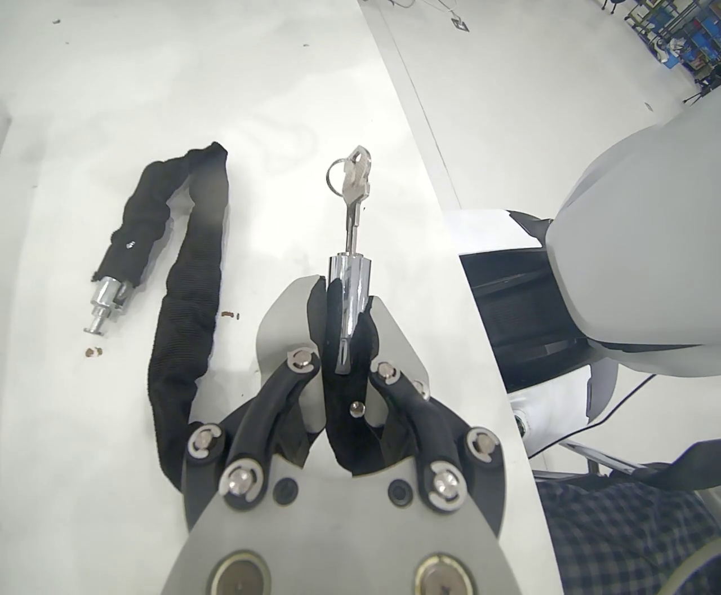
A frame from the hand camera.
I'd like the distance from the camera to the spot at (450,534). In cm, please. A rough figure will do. Approximately 5 cm
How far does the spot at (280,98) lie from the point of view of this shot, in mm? Approximately 262 mm
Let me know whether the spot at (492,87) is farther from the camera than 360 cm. No
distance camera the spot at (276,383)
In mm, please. Approximately 79 mm
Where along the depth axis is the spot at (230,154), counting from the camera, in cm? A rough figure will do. Approximately 23 cm
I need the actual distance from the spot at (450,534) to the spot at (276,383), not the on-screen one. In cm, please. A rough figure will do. Approximately 5 cm
